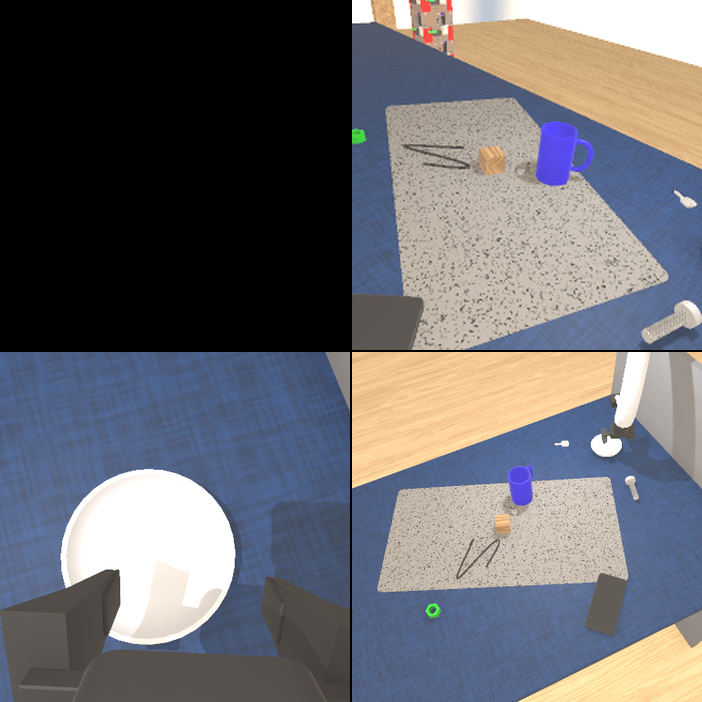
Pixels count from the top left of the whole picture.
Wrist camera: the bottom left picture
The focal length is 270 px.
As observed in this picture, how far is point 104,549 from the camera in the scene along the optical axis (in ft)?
0.591

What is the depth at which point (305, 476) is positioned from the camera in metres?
0.195

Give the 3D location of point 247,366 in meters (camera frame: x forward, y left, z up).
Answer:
(0.202, -0.055, 0.122)

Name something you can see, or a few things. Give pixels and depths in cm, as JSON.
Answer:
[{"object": "bowl", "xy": [153, 552], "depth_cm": 18.2}]

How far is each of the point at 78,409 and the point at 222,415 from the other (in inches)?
4.14

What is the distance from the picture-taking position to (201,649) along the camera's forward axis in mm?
181

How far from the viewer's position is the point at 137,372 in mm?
199

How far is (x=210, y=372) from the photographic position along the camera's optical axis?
0.201 meters

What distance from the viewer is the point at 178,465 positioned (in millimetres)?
193

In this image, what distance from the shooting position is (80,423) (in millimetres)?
194

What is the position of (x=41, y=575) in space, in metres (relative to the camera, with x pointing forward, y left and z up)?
(0.183, 0.087, -0.032)

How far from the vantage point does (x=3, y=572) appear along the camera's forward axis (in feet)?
0.599
